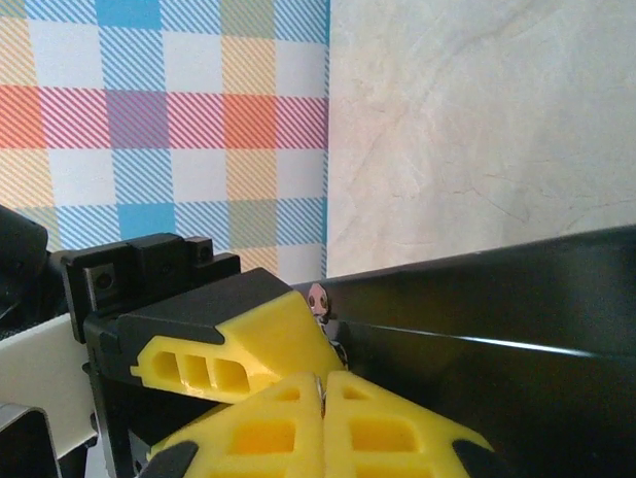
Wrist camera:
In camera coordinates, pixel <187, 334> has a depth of 118 millimetres.
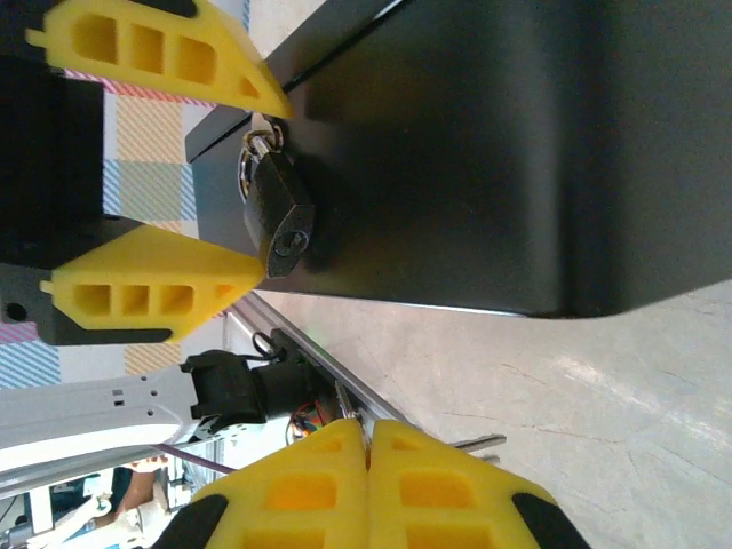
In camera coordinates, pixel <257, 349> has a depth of 590 millimetres.
